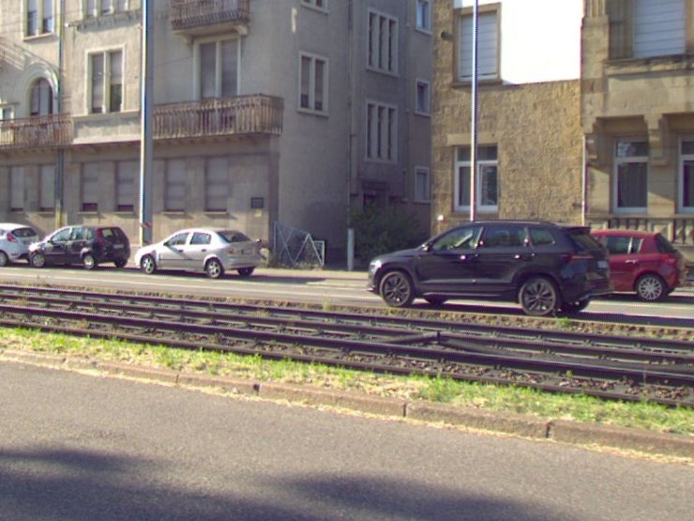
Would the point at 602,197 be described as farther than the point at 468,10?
No

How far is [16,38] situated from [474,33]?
2256 centimetres

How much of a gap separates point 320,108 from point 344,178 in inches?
113

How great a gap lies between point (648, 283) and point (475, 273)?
2706 millimetres

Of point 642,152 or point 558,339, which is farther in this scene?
point 642,152

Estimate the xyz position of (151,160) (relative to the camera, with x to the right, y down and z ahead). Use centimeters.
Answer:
(-637, -314, 2975)

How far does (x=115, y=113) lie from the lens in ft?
113

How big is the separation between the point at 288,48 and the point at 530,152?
32.2ft

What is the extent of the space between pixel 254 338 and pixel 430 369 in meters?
2.81

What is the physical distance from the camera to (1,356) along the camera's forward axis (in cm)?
919

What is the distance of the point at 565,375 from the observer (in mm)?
10183

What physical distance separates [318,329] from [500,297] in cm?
410

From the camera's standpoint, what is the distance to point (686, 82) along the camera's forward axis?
2359cm

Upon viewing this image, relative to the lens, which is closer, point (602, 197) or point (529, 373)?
point (529, 373)

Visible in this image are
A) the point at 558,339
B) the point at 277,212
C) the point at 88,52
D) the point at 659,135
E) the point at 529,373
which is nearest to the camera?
the point at 529,373

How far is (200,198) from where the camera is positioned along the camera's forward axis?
33.0 metres

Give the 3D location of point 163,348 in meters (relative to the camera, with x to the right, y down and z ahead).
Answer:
(-2.21, 1.03, 11.13)

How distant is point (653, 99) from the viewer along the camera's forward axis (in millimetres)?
24014

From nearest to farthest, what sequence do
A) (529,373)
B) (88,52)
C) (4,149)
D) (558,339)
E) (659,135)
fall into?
(529,373), (558,339), (659,135), (88,52), (4,149)

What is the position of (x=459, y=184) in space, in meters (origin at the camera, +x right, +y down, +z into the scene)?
(3.20, -2.18, 28.11)

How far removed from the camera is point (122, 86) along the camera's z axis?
33.7 meters

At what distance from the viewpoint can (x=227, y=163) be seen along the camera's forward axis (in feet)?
106

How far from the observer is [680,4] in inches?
941
